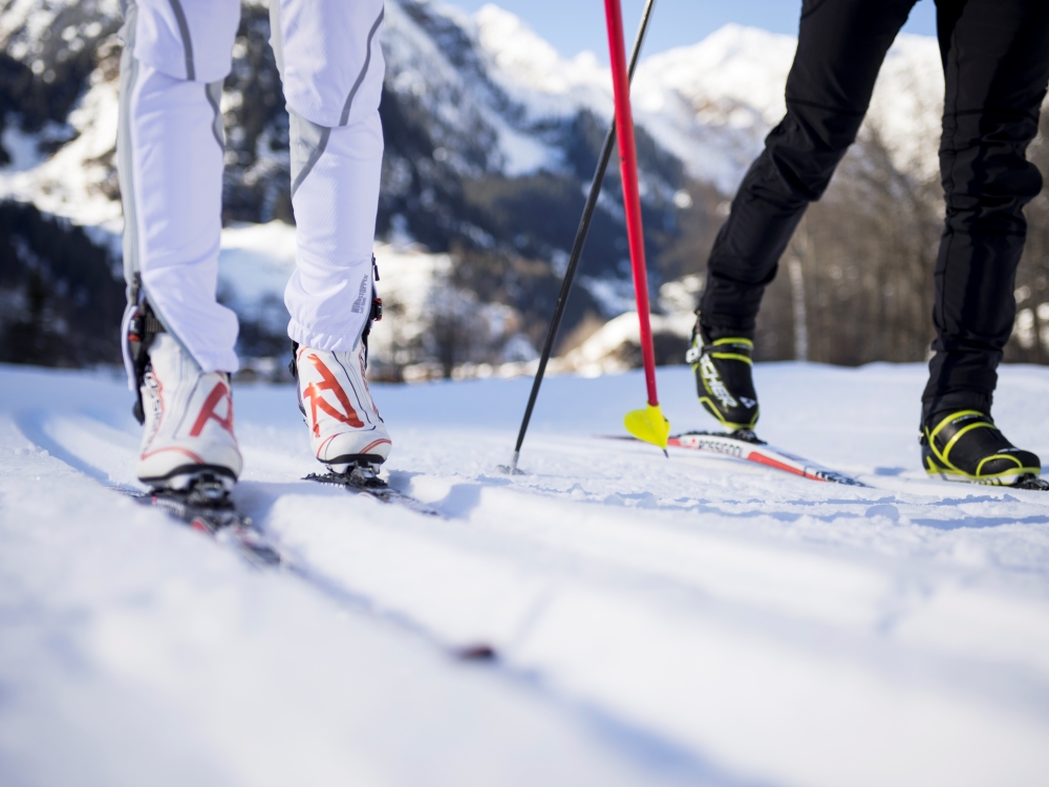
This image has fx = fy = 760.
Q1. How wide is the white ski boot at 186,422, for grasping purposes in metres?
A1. 0.11

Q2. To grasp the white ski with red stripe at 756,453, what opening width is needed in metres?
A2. 0.04

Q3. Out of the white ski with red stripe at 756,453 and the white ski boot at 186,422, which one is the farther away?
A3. white ski with red stripe

